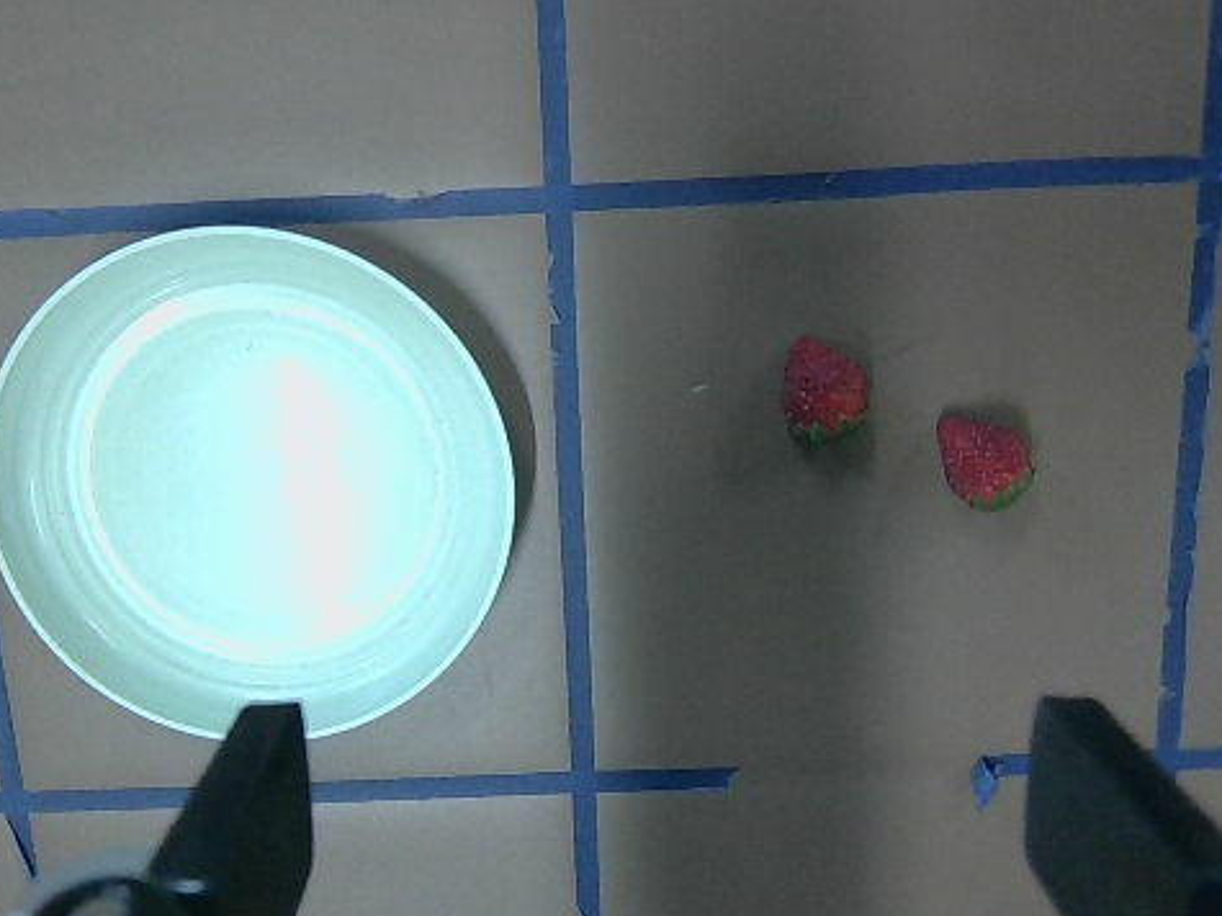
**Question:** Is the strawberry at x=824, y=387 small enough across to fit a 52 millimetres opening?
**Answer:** yep

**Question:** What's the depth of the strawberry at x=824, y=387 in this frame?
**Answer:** 431 millimetres

